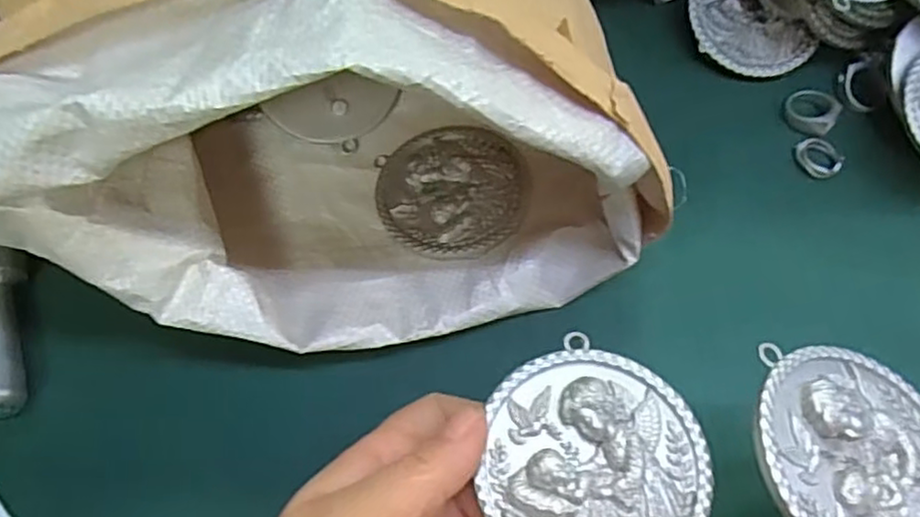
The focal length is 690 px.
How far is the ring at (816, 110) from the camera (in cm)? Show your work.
Opposite edges: (782, 109), (843, 109)
Real span ≈ 3.2 cm
Span in the image = 843 − 782 = 61 px
Depth = focal length × real span ÷ span in the image = 690 × 3.2 ÷ 61 = 36.2 cm
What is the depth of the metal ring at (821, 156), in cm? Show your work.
Opposite edges: (801, 140), (835, 175)
Real span ≈ 2.5 cm
Span in the image = √((835 − 801)² + (175 − 140)²) = 49 px
Depth = focal length × real span ÷ span in the image = 690 × 2.5 ÷ 49 = 35.2 cm
